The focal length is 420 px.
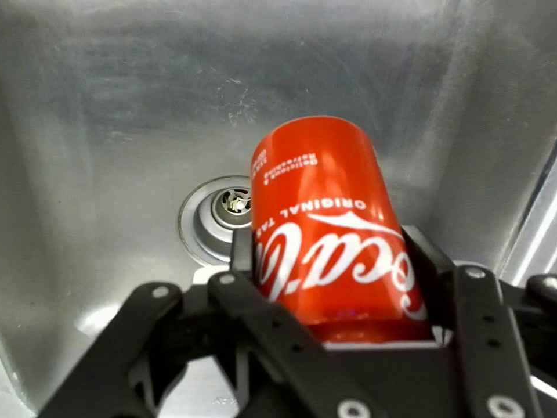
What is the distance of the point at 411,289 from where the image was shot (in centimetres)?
13.5

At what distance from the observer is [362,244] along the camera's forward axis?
0.450 feet

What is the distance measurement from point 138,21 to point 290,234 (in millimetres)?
239

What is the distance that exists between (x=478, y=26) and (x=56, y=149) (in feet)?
1.10

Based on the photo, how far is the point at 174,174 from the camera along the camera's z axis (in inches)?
14.81

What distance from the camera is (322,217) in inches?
5.60

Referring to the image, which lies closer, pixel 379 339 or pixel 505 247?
pixel 379 339

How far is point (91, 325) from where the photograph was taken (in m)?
0.43

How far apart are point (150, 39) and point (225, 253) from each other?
0.23 metres

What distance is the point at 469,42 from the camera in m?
0.32

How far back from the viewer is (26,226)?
1.079ft

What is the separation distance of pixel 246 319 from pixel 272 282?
4.3 centimetres

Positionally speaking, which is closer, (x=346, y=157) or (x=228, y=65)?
(x=346, y=157)

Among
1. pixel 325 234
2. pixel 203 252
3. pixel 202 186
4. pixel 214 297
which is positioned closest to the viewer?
pixel 214 297

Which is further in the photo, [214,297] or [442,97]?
[442,97]

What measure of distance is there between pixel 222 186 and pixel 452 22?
0.746 ft

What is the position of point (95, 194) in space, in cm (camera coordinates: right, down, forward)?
(-16.6, -1.3, 37.3)

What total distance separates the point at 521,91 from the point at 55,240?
15.10 inches

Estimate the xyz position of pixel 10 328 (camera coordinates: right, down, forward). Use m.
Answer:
(-0.207, 0.092, 0.314)

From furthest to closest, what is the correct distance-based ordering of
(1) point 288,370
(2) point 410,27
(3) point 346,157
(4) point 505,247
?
(2) point 410,27
(4) point 505,247
(3) point 346,157
(1) point 288,370

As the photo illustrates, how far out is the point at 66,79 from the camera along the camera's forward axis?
31.5 centimetres

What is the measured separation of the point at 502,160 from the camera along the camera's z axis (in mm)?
299

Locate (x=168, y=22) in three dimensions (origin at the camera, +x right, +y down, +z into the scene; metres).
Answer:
(-0.081, -0.137, 0.304)
